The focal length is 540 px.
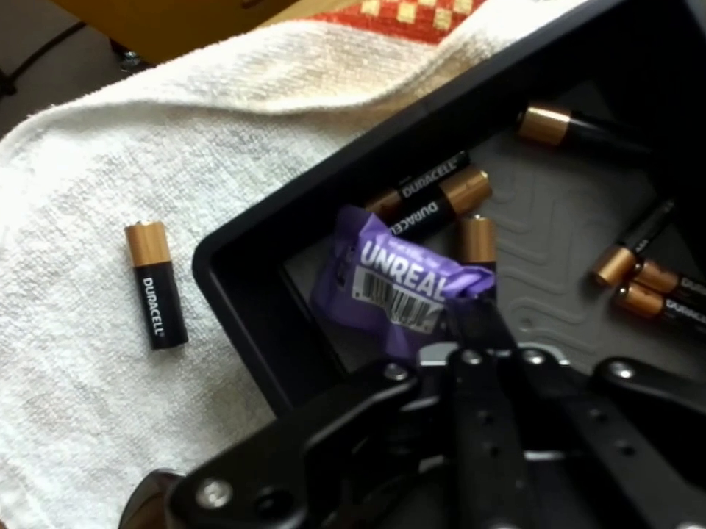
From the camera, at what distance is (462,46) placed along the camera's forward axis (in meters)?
0.19

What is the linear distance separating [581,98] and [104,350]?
8.21 inches

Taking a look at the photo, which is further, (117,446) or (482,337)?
(117,446)

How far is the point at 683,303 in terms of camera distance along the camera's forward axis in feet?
0.64

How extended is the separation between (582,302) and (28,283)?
21.5 cm

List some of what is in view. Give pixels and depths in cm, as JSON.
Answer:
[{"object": "single battery", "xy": [580, 139], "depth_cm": 19.0}, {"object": "purple packet", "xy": [393, 286], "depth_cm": 17.3}, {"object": "box", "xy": [248, 308], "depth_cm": 17.4}, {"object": "white towel", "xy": [88, 184], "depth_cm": 21.3}]

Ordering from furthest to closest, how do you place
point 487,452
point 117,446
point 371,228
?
point 117,446 → point 371,228 → point 487,452

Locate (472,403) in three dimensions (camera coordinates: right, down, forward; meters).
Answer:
(0.023, 0.026, 0.101)

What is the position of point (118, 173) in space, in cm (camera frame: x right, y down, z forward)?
(-9.0, -3.5, 21.3)

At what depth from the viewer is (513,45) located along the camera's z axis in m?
0.16

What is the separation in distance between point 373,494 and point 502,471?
0.04m

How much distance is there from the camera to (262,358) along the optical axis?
165 millimetres

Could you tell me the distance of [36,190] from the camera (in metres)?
0.21

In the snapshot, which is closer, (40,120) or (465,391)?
(465,391)

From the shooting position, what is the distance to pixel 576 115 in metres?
0.19

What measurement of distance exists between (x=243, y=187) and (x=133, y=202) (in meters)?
0.04

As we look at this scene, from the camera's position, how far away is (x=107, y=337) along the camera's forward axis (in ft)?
0.72

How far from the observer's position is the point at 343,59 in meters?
0.20
